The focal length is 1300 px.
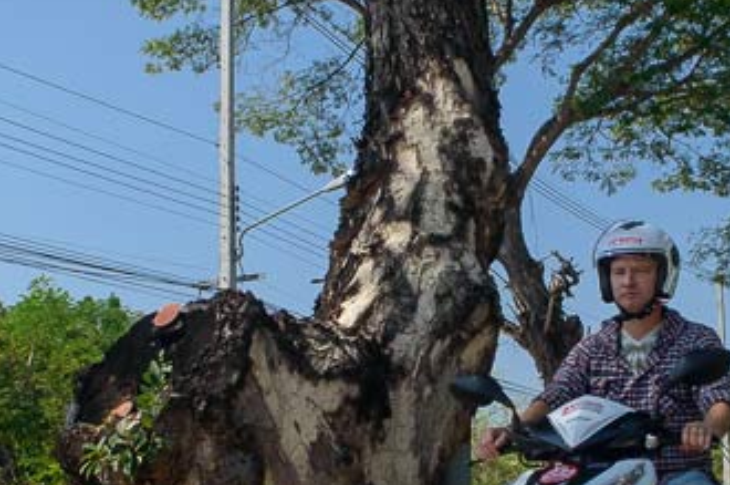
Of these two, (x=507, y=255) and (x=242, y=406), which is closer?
(x=242, y=406)

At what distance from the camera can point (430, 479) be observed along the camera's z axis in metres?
4.78

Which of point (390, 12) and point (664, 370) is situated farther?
point (390, 12)

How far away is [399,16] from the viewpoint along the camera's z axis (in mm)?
5610

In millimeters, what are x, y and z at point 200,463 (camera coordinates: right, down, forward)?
(-514, 690, 4013)

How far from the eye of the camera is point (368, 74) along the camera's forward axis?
5.62 meters

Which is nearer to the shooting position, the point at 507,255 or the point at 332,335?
the point at 332,335

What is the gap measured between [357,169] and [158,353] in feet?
4.82

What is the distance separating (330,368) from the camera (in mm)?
4367

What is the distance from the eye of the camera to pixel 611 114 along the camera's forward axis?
16.0 meters

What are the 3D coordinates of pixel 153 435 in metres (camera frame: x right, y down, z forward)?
(-0.65, 0.59, 3.97)

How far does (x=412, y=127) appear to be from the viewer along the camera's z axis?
5384 mm

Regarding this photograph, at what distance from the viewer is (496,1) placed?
16.2 metres

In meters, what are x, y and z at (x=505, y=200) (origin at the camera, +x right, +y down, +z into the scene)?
(0.57, -0.17, 5.33)

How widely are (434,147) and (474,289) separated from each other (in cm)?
68

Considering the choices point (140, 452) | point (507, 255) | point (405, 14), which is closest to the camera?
point (140, 452)

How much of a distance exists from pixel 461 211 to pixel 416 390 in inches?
31.6

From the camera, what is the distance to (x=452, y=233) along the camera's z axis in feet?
16.5

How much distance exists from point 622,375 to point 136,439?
1.65 meters

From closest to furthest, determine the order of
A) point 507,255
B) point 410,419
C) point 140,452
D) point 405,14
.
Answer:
point 140,452
point 410,419
point 405,14
point 507,255

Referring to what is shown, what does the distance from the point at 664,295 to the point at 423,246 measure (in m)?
0.97

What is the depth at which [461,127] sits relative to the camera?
17.5 feet

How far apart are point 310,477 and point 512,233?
1113cm
